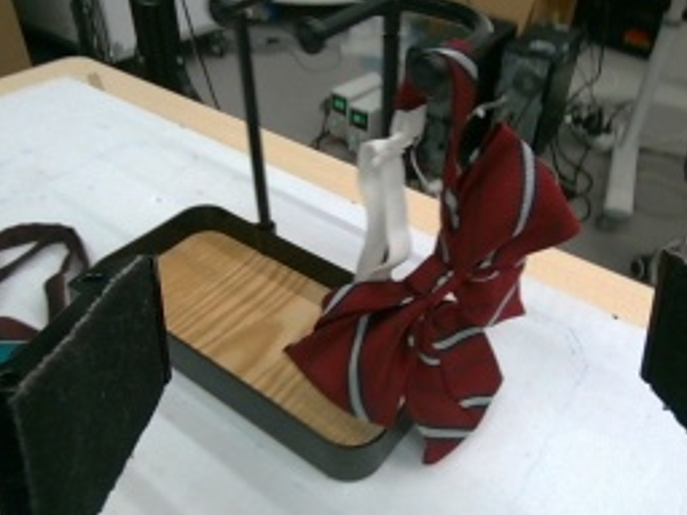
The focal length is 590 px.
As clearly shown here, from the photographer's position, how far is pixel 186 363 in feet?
1.00

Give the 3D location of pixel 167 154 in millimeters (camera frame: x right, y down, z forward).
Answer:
(-151, -89, 502)

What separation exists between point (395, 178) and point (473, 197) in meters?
0.03

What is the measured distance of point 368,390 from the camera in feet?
0.79

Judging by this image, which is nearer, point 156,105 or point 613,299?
point 613,299

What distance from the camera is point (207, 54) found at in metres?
2.31

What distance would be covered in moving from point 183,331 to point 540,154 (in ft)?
5.50

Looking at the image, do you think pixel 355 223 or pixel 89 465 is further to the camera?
pixel 355 223

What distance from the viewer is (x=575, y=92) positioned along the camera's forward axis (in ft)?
7.01

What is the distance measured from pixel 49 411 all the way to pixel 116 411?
18 millimetres

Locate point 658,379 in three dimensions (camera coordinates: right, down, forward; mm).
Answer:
(52, 20, 97)

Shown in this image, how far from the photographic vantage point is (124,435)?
0.09 meters

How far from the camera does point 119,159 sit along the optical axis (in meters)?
0.49

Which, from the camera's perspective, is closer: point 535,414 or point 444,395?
point 444,395

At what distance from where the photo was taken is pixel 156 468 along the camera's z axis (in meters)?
0.27

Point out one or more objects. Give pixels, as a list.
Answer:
- red striped bow tie (441, 309)

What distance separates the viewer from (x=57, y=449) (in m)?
0.07

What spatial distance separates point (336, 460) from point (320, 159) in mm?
333
